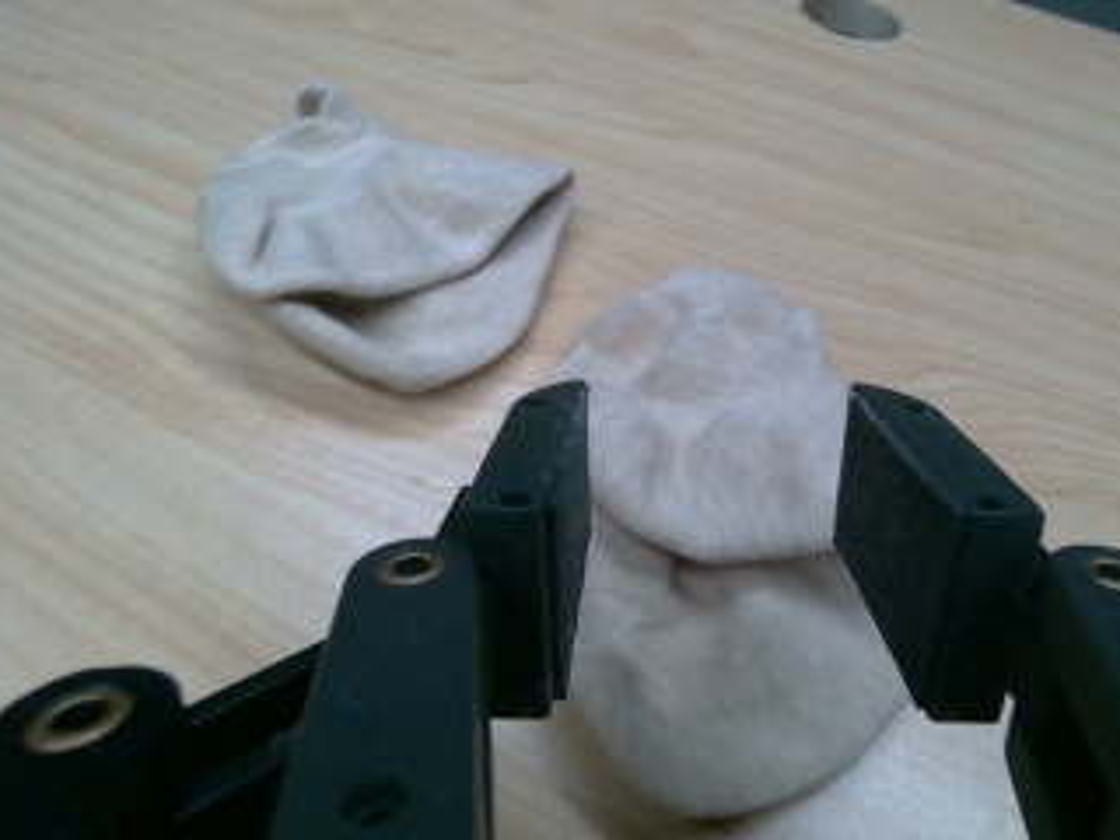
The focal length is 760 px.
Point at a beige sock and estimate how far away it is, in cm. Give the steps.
Location: (383, 236)
Edge pixels: (209, 185), (536, 297)
Span in the image = sqrt((536 - 209)^2 + (297 - 185)^2) = 346 px
Physical span ≈ 8.1 cm
Depth = focal length * physical span / span in the image = 760 * 8.1 / 346 = 17.8 cm
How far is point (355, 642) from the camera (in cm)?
6.1
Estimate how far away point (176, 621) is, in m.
0.137
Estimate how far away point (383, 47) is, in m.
0.278
